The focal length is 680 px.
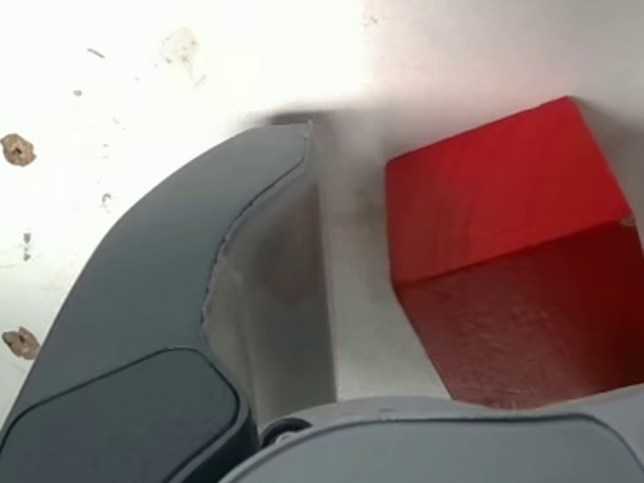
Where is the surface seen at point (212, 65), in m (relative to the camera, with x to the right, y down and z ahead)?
(-0.022, -0.035, 0.132)

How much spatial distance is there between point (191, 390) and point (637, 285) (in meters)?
0.08

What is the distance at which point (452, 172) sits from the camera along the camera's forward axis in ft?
0.43

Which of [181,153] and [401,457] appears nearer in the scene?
[401,457]

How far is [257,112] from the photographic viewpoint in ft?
0.45

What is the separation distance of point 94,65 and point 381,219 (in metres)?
0.07

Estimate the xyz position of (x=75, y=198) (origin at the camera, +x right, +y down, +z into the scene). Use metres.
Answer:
(-0.057, -0.010, 0.155)

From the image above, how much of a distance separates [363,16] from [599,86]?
0.158ft

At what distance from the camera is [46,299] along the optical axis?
17.6 centimetres

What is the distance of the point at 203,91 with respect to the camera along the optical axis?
13.6 centimetres

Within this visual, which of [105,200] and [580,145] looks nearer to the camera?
[580,145]

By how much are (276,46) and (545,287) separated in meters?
0.07

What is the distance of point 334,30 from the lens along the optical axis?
12.6 centimetres

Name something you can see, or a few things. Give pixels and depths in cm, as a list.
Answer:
- red cube (525,261): 11.0 cm

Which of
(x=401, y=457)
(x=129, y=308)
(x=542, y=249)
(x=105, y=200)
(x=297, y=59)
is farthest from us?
(x=105, y=200)

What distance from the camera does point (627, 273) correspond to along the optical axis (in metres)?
0.11

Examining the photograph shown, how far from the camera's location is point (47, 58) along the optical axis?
0.13 meters

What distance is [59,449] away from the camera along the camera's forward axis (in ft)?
0.23
